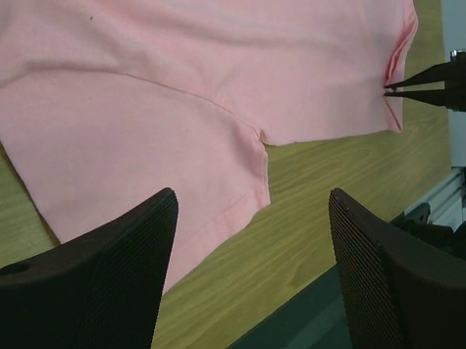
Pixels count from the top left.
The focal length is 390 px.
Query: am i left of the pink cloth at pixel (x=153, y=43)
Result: no
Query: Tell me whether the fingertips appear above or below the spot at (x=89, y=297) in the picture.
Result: above
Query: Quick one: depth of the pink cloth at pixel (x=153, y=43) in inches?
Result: 10.6
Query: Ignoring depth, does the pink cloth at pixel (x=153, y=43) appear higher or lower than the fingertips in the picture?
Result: higher
